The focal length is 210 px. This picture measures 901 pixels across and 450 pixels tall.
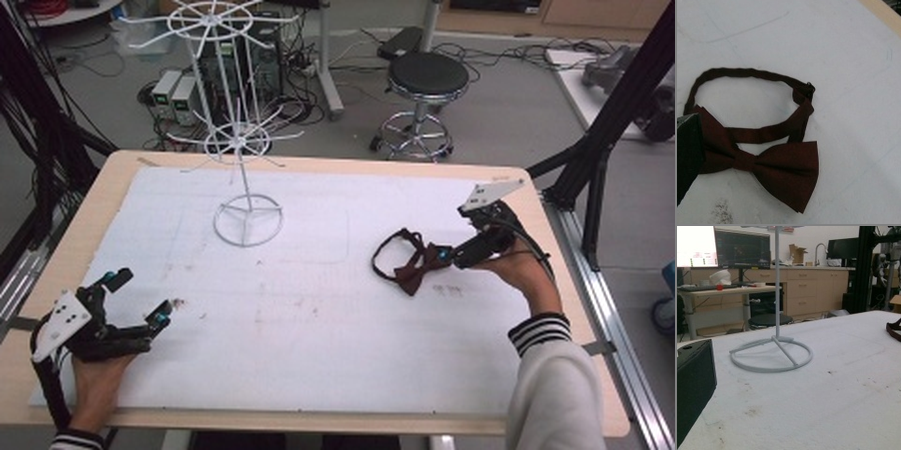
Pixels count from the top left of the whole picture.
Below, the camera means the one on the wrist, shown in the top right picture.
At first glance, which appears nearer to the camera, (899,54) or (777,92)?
(777,92)

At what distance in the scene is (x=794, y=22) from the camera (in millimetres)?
272

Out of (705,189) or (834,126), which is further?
(834,126)

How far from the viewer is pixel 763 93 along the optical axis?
8.51 inches

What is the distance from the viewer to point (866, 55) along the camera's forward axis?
264mm

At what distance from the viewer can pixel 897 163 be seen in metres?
0.204

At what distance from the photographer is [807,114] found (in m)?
0.198

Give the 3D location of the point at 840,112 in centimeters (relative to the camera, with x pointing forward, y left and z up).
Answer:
(22.0, -5.3, -0.1)

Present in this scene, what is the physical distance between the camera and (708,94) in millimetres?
206

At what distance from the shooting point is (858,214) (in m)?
0.177

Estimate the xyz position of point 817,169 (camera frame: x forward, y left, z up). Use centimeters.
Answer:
(17.9, -2.4, -4.8)

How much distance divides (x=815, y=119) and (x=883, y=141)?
0.233 ft

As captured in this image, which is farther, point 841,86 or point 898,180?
point 841,86

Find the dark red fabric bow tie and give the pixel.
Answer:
(770, 159)

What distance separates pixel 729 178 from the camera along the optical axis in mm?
174

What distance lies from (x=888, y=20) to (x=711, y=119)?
30.1 centimetres

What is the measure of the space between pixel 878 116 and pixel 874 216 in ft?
0.318

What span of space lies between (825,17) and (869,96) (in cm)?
12.7
